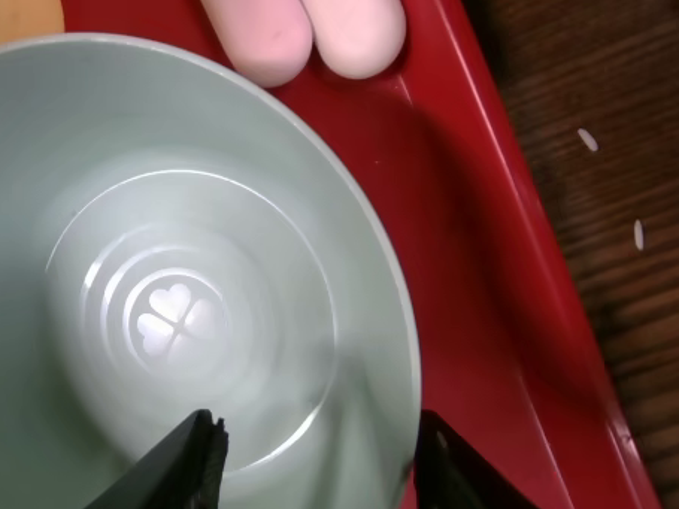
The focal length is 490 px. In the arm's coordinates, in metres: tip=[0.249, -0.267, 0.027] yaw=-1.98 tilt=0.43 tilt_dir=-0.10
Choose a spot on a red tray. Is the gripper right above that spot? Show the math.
Red tray: at (412, 126)
Going straight down, the gripper lands at: (329, 391)
Error right in the picture ≈ 0.019 m
Error up in the picture ≈ 0.067 m
Picture right, in the arm's axes = (cos(yaw), sin(yaw)) = (cos(-1.98), sin(-1.98)) = (-0.398, -0.917)
Picture up, in the arm's axes = (-sin(yaw), cos(yaw)) = (0.917, -0.398)
Move = error right * picture right + error up * picture up = 0.019 * (-0.398, -0.917) + 0.067 * (0.917, -0.398) = (0.054, -0.044) m
Target = tip + move = (0.249, -0.267) + (0.054, -0.044) = (0.303, -0.311) m
Length of the move = sqrt(0.054^2 + (-0.044)^2) = 0.070 m
Lined up (within 0.02 m)? 0.070 >= 0.02, so no
